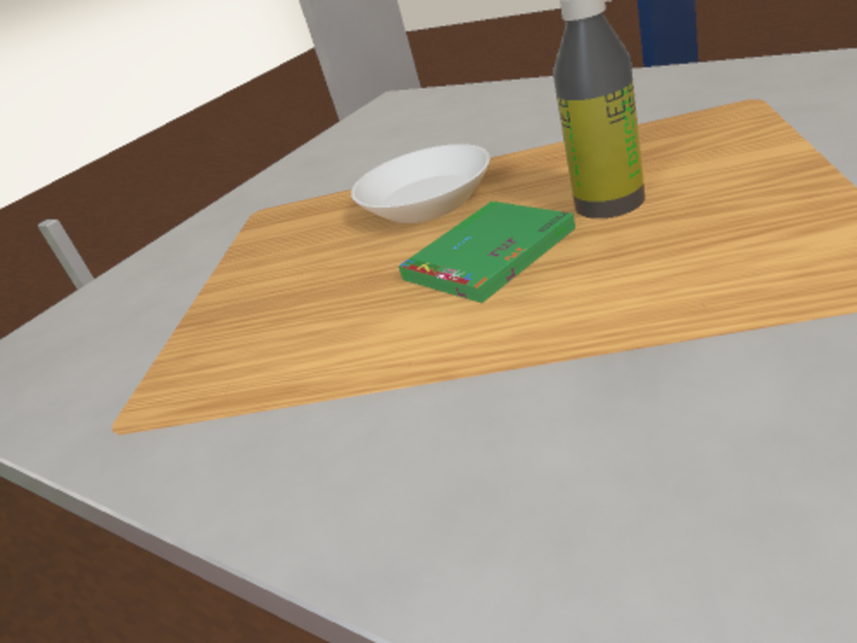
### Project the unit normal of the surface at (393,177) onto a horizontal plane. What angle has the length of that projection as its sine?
About 49 degrees

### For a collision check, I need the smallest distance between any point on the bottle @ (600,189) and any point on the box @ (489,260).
About 1.9 cm

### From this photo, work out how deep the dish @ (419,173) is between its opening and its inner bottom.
About 2.3 cm

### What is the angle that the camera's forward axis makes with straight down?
About 59 degrees

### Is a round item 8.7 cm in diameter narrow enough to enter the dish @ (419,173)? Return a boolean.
True

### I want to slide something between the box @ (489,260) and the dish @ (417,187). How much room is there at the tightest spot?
About 2.6 cm

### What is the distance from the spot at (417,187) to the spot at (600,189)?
About 21.2 cm

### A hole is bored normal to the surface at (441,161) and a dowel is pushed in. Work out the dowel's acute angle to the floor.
About 41 degrees

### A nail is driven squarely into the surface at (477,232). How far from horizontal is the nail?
About 90 degrees

